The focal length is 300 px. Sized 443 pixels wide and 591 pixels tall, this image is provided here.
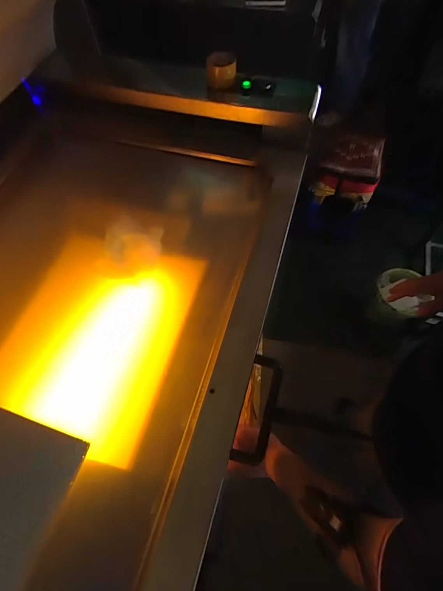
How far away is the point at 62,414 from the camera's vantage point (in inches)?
29.28

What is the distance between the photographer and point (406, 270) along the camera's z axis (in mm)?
1472

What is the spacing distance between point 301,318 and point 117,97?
1535 mm

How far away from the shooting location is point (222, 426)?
680 mm

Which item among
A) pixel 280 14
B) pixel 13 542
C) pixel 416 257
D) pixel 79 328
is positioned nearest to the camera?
pixel 13 542

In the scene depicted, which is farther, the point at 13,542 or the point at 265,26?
the point at 265,26

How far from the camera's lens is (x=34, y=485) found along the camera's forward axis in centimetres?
55.5

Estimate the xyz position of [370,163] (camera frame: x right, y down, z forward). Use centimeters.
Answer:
(69.3, -61.4, 140.8)

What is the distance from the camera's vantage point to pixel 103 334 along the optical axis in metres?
0.855

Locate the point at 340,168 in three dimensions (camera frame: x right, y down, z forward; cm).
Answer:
(55.0, -58.8, 140.7)

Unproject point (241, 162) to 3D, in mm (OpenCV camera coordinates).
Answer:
(58, -376, 858)

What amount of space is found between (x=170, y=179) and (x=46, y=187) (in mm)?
366

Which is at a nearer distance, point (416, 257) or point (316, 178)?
point (316, 178)

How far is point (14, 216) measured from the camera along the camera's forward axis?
2.885 ft

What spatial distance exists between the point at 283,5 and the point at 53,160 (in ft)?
3.476

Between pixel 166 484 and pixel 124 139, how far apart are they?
35.42 inches

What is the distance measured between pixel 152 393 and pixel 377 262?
1.676m

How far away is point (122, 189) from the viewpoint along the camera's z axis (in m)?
0.958

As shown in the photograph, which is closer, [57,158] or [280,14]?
[57,158]

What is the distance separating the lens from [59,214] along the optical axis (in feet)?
3.080

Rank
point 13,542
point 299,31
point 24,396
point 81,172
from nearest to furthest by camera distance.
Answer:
point 13,542 → point 24,396 → point 81,172 → point 299,31

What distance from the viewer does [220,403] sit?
2.342ft

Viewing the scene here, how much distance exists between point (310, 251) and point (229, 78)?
52.32 inches
